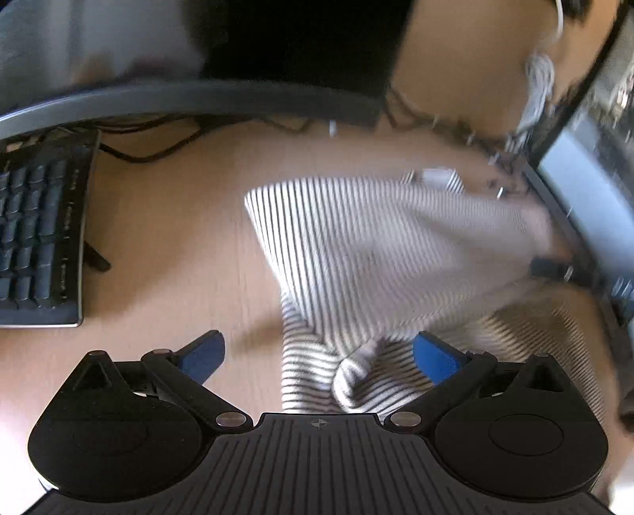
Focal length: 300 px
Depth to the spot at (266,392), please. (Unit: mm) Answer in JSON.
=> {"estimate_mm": 155}
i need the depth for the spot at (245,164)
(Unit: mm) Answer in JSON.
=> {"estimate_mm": 255}
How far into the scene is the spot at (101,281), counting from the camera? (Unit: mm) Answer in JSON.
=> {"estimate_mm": 163}
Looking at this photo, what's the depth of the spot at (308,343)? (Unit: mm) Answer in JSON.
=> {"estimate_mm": 154}
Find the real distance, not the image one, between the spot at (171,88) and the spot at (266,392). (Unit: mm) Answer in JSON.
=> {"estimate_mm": 169}
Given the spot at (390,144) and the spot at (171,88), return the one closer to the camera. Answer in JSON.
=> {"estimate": "spot at (171,88)"}
